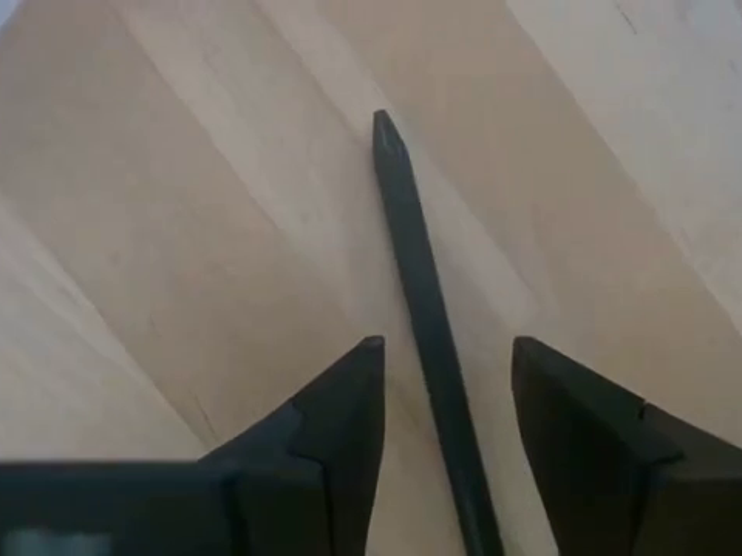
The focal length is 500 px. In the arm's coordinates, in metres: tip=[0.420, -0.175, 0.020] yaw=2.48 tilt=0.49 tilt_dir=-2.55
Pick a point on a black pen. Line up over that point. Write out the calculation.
Black pen: pixel (421, 278)
Spot straight below the gripper: (423, 354)
Gap right in the image ≈ 0.000 m
Gap up in the image ≈ 0.020 m
Image right, in the arm's axes = (cos(yaw), sin(yaw)) = (cos(2.48), sin(2.48)) = (-0.789, 0.614)
Image up, in the arm's axes = (-sin(yaw), cos(yaw)) = (-0.614, -0.789)
Move = gap right × image right + gap up × image up = 0.000 × (-0.789, 0.614) + 0.020 × (-0.614, -0.789) = (-0.012, -0.016) m
Target = tip + move = (0.420, -0.175) + (-0.012, -0.016) = (0.408, -0.191) m
Length of the move = √((-0.012)² + (-0.016)²) = 0.02000 m
Lined up before moving (within 0.02 m)? 0.02000 ≥ 0.02, so no
